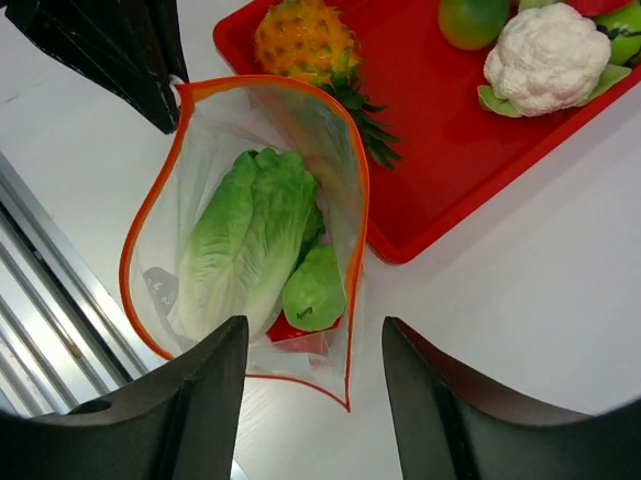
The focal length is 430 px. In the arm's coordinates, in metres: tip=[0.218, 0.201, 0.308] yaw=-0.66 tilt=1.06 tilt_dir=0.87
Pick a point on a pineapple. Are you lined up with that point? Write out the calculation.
Pineapple: pixel (304, 41)
Where the gripper would land if it went straight down: (298, 340)
Offset right in the image: about 0.003 m
Offset up in the image: about 0.265 m
Image right, in the arm's axes = (cos(yaw), sin(yaw)) = (cos(-0.66), sin(-0.66)) = (0.790, -0.613)
Image up, in the arm's axes = (-sin(yaw), cos(yaw)) = (0.613, 0.790)
Move = offset right * image right + offset up * image up = 0.003 * (0.790, -0.613) + 0.265 * (0.613, 0.790) = (0.165, 0.208) m
New position = tip + move = (0.218, 0.201) + (0.165, 0.208) = (0.383, 0.409) m
Length of the move = sqrt(0.165^2 + 0.208^2) = 0.265 m
Lined up (within 0.02 m)? 0.265 >= 0.02, so no
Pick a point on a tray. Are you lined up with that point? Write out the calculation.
Tray: pixel (464, 153)
Where the gripper would land if it went straight down: (298, 340)
Offset right in the image: about 0.187 m
Offset up in the image: about 0.207 m
Image right, in the arm's axes = (cos(yaw), sin(yaw)) = (cos(-0.66), sin(-0.66)) = (0.790, -0.613)
Image up, in the arm's axes = (-sin(yaw), cos(yaw)) = (0.613, 0.790)
Move = offset right * image right + offset up * image up = 0.187 * (0.790, -0.613) + 0.207 * (0.613, 0.790) = (0.275, 0.049) m
New position = tip + move = (0.218, 0.201) + (0.275, 0.049) = (0.493, 0.250) m
Length of the move = sqrt(0.275^2 + 0.049^2) = 0.279 m
Lined up (within 0.02 m)? 0.279 >= 0.02, so no
